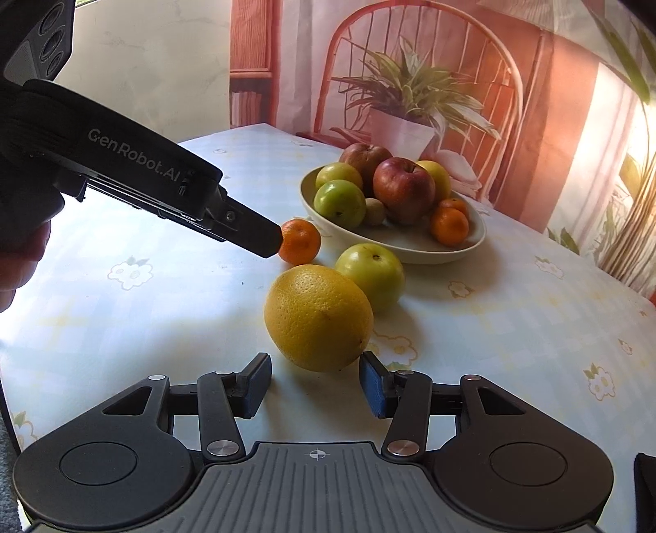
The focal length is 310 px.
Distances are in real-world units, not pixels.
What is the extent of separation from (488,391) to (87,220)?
387 mm

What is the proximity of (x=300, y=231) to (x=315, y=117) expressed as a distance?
0.524 meters

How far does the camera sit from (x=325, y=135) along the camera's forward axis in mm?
632

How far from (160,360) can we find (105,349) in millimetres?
44

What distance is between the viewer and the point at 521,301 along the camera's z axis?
0.764 feet

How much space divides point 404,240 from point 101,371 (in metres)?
0.265

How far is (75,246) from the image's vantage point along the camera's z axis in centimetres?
24.0

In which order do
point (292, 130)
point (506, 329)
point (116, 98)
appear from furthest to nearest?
point (116, 98), point (292, 130), point (506, 329)

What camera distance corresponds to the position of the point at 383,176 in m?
0.267

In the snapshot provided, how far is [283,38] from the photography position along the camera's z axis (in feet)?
1.721

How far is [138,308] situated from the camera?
19.3 centimetres

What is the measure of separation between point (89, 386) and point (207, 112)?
1.024 m

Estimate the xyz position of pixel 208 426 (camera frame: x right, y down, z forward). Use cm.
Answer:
(-2.5, 3.3, 6.4)

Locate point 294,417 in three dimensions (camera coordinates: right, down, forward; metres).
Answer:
(-0.011, 0.067, 0.148)

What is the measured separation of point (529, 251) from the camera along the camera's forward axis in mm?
305

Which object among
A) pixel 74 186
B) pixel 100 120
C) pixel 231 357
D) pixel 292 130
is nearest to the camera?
pixel 100 120

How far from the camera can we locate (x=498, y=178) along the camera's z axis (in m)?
0.447

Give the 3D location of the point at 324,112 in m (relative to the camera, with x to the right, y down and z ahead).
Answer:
(0.022, -0.382, 0.598)

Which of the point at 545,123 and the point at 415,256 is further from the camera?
the point at 545,123

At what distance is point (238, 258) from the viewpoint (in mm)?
242

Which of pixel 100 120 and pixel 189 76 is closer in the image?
pixel 100 120

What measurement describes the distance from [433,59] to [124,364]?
1.945 feet

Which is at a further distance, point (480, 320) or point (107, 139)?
point (480, 320)
